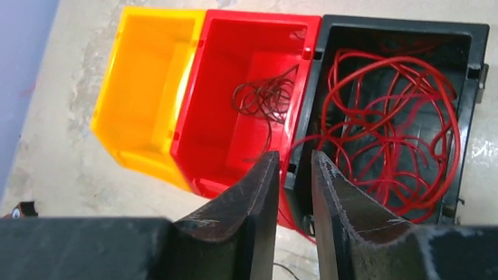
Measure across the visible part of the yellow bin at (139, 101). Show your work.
Actual span ≈ 17.7 cm
Edges: (139, 171), (153, 8)
Span in pixels = sqrt((153 - 139)^2 + (171 - 8)^2) = 164 px
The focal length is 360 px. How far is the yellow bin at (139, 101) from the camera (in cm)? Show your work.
Distance from the camera = focal length * actual span / span in pixels = 360 * 17.7 / 164 = 38.9 cm
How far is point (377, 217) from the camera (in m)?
0.08
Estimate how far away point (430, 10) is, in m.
0.33
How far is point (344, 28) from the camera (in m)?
0.27
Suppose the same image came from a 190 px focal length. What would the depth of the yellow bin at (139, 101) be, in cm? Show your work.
Distance from the camera = focal length * actual span / span in pixels = 190 * 17.7 / 164 = 20.5 cm
